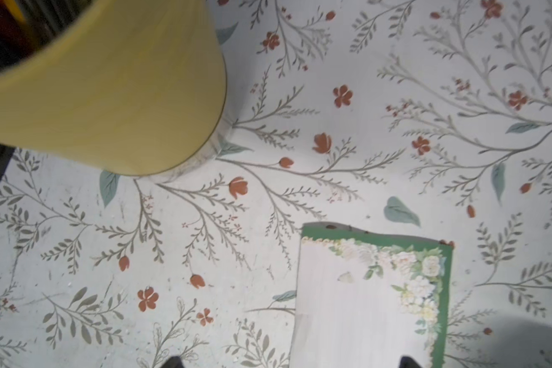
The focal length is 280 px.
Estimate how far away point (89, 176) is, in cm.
21.7
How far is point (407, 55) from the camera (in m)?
0.230
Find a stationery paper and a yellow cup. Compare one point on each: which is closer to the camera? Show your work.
Stationery paper: at (371, 306), depth ≈ 22.0 cm
Yellow cup: at (113, 100), depth ≈ 9.2 cm
Compare the depths: 9.2 < 22.0
Closer to the camera: yellow cup
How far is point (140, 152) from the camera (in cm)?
13.5
